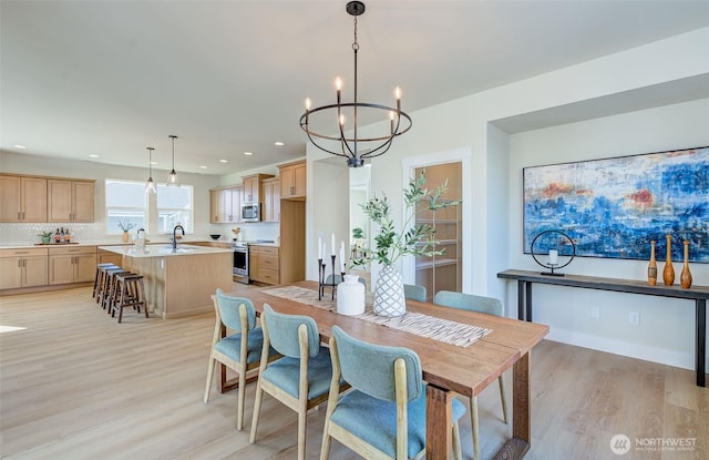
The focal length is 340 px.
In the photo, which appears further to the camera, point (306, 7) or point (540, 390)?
point (540, 390)

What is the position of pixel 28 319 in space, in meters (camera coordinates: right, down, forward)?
(-4.32, 1.19, 4.55)

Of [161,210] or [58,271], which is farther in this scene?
[161,210]

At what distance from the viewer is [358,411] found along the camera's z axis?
157cm

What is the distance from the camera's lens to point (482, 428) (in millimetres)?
2172

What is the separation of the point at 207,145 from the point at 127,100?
208 centimetres

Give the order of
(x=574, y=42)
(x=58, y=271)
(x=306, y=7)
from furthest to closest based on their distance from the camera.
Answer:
(x=58, y=271) > (x=574, y=42) > (x=306, y=7)

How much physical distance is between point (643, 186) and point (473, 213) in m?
1.49

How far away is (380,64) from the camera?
284cm

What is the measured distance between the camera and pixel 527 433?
1.98 meters

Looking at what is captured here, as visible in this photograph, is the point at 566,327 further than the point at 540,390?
Yes

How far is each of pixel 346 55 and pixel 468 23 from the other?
92 centimetres

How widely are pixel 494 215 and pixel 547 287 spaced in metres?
1.03

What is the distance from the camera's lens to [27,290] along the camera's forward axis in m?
6.27

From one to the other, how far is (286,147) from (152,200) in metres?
4.26

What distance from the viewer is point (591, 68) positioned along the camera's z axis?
2.80 m

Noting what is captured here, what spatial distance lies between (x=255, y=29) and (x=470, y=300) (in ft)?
7.66

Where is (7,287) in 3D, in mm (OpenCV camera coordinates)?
(-6108, 1013, 6043)

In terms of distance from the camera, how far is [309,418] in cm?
229

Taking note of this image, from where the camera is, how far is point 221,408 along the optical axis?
240 cm

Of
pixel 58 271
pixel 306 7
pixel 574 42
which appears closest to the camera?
pixel 306 7

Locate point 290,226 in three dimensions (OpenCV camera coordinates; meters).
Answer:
(-1.23, -0.06, 6.64)

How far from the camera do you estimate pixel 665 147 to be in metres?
3.07
